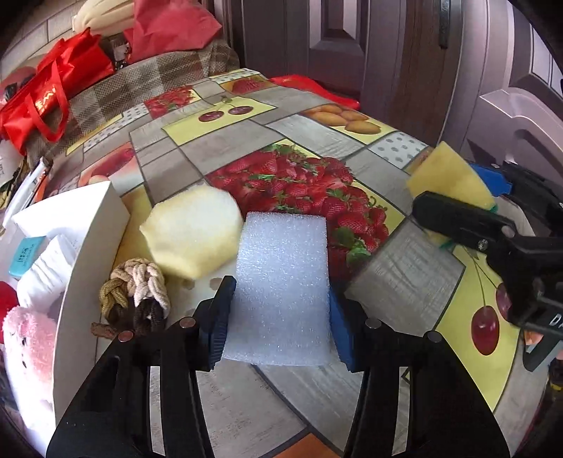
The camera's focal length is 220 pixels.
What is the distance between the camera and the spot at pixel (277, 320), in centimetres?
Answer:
~9.8 cm.
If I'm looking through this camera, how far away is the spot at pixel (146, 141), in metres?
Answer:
~0.259 m.
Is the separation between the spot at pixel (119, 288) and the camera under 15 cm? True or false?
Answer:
True.
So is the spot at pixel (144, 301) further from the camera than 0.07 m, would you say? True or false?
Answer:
True.
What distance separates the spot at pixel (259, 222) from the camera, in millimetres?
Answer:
~130 mm.
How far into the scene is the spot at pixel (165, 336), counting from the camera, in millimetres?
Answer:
~65 mm.
